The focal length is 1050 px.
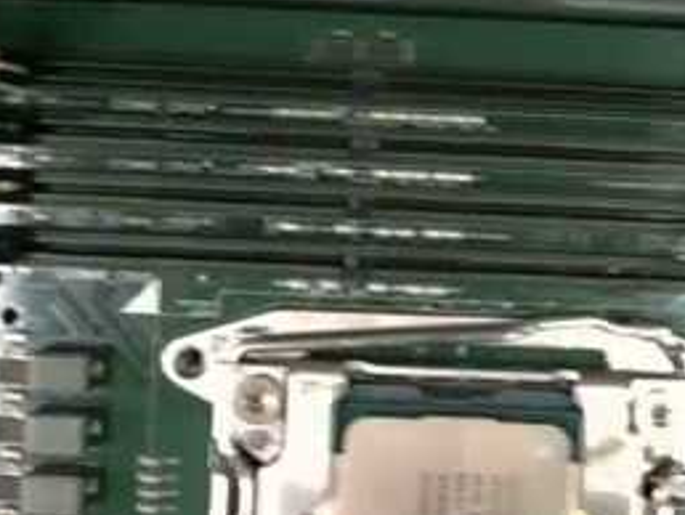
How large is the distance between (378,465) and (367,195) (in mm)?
46

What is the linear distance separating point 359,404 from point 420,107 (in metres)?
0.052

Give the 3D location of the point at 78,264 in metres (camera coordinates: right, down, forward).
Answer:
(-0.046, 0.001, 0.188)

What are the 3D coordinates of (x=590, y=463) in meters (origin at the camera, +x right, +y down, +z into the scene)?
(0.043, 0.035, 0.182)

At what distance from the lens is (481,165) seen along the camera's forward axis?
18.4 cm

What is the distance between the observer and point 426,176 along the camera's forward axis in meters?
0.185

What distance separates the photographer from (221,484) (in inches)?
7.34

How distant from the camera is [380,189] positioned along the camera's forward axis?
185 millimetres

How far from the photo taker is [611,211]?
0.604 feet

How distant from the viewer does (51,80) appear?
183mm

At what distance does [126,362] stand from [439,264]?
5.8 centimetres

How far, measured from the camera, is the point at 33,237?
186 mm

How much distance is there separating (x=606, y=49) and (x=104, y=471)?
116 mm

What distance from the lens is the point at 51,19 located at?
184mm

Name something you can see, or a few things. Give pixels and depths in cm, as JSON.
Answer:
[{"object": "cpu cover", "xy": [256, 513], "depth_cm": 18.6}]
